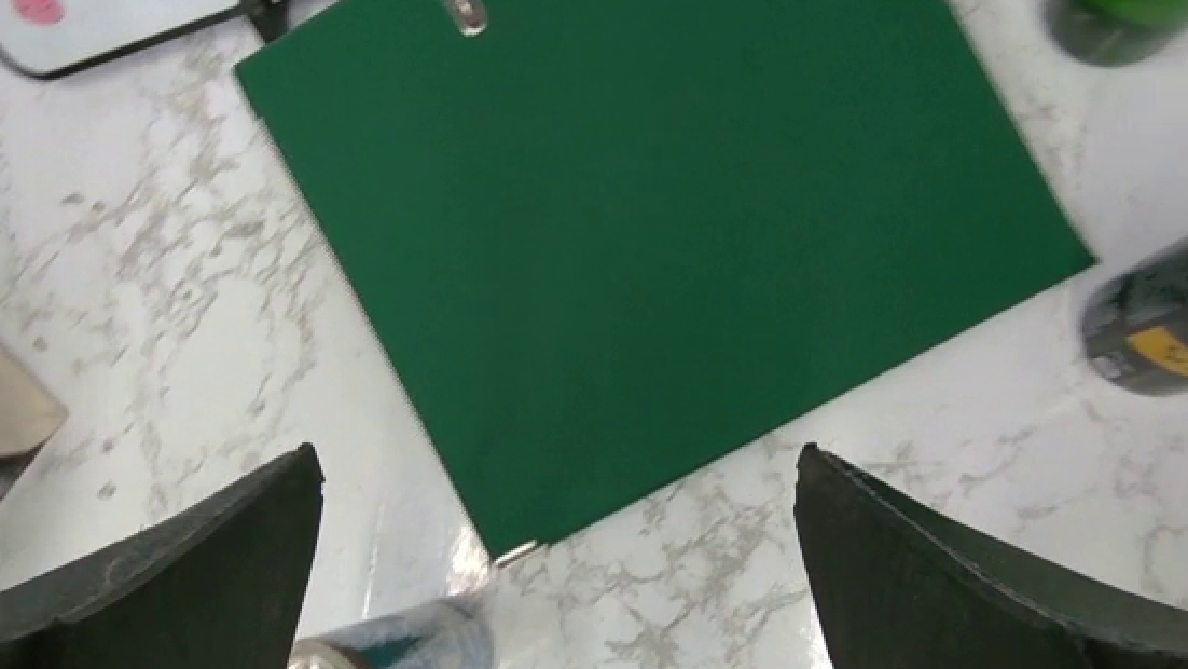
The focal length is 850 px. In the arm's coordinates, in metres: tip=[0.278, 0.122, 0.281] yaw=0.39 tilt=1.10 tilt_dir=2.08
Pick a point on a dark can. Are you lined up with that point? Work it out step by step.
Dark can: at (1169, 329)
Going straight down, the gripper lands at: (689, 513)
Gap right in the image ≈ 0.181 m
Gap up in the image ≈ 0.060 m
Image right, in the arm's axes = (cos(yaw), sin(yaw)) = (cos(0.39), sin(0.39)) = (0.925, 0.380)
Image up, in the arm's axes = (-sin(yaw), cos(yaw)) = (-0.380, 0.925)
Move = gap right * image right + gap up * image up = 0.181 * (0.925, 0.380) + 0.060 * (-0.380, 0.925) = (0.145, 0.124) m
New position = tip + move = (0.278, 0.122) + (0.145, 0.124) = (0.423, 0.246) m
Length of the move = sqrt(0.145^2 + 0.124^2) = 0.191 m
Lined up (within 0.02 m)? 0.191 >= 0.02, so no
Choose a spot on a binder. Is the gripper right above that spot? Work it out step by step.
Binder: at (658, 158)
Going straight down, the gripper lands at: (689, 513)
Gap right in the image ≈ -0.004 m
Gap up in the image ≈ 0.163 m
Image right, in the arm's axes = (cos(yaw), sin(yaw)) = (cos(0.39), sin(0.39)) = (0.925, 0.380)
Image up, in the arm's axes = (-sin(yaw), cos(yaw)) = (-0.380, 0.925)
Move = gap right * image right + gap up * image up = -0.004 * (0.925, 0.380) + 0.163 * (-0.380, 0.925) = (-0.066, 0.149) m
New position = tip + move = (0.278, 0.122) + (-0.066, 0.149) = (0.212, 0.271) m
Length of the move = sqrt((-0.066)^2 + 0.149^2) = 0.163 m
Lined up (within 0.02 m)? 0.163 >= 0.02, so no
